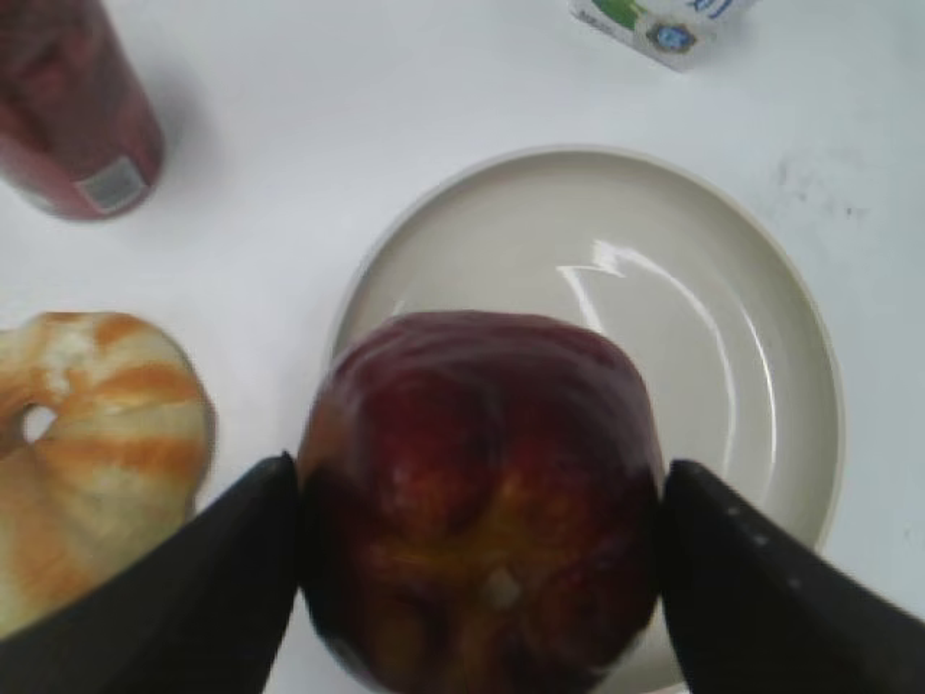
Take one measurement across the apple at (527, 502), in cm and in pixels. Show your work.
Real size ≈ 5.5 cm
Edges: (304, 502), (658, 502)
Size in the image = 658 - 304 = 354 px
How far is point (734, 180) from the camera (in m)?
0.323
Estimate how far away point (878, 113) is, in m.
0.346
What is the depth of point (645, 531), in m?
0.105
